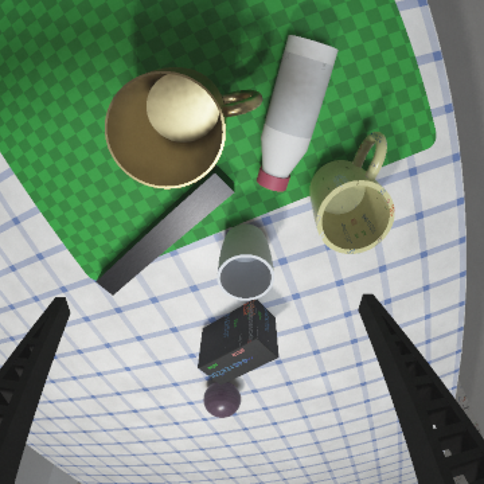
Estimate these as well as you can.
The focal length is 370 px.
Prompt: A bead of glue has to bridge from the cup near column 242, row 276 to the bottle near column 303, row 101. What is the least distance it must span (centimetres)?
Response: 5.4

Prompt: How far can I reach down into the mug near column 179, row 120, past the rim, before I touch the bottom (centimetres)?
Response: 9.5

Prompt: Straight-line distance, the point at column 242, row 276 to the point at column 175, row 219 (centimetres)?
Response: 9.3

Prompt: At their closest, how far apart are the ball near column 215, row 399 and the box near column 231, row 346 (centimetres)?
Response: 6.4

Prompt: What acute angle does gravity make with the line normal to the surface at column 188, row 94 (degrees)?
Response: 0

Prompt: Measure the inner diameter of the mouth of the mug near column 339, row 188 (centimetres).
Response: 6.4

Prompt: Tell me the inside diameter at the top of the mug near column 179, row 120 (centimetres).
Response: 8.3

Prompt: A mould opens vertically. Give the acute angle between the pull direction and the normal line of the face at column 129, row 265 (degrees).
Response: 0

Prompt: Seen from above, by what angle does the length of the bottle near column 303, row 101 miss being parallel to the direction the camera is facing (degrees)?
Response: 15

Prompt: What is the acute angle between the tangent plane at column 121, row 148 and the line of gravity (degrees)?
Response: 1

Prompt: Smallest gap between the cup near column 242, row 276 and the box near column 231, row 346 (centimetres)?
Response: 5.3

